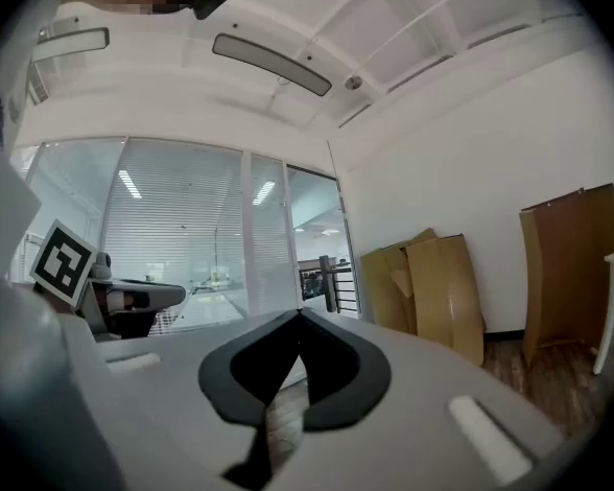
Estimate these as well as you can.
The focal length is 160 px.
Input: The spot at pixel column 356, row 249 is it farther from camera than the spot at pixel column 336, row 130?
Output: no
Input: Which one is more distant from the lens: the spot at pixel column 191, row 248 or the spot at pixel column 412, row 293? Reply in plain English.
Output: Comparing the spot at pixel column 191, row 248 with the spot at pixel column 412, row 293, the object at greater depth is the spot at pixel column 412, row 293.
Input: Less than 0.97 meters between the lens and the spot at pixel column 281, row 111?
Output: no
